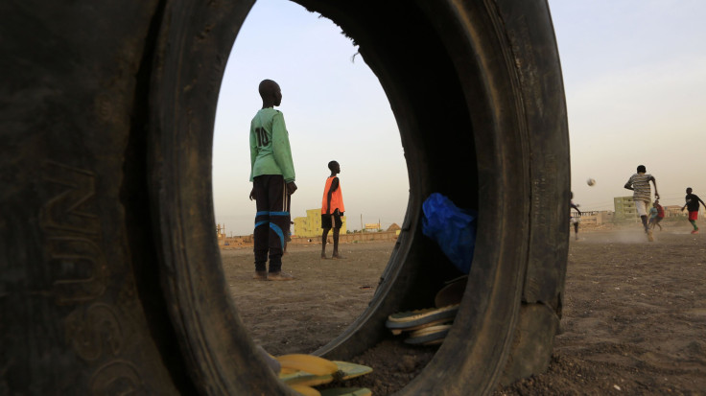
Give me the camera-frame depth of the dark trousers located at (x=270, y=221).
430cm
